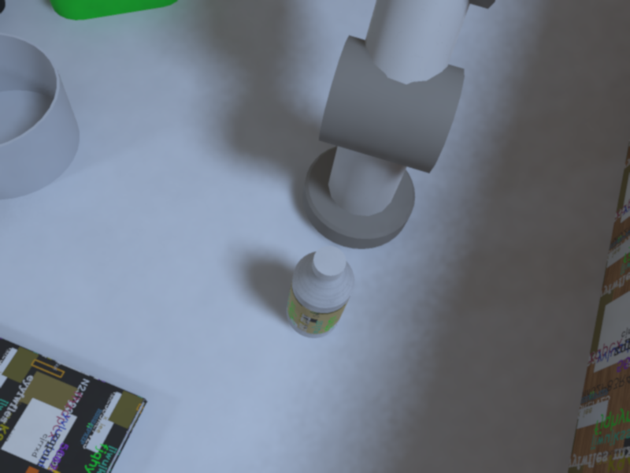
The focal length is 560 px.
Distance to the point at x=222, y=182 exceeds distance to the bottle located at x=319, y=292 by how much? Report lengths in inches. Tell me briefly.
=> by 6.8 inches
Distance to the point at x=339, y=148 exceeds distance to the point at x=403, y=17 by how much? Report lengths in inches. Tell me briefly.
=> by 5.0 inches
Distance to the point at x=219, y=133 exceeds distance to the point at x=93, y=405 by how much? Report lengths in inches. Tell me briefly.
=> by 7.3 inches
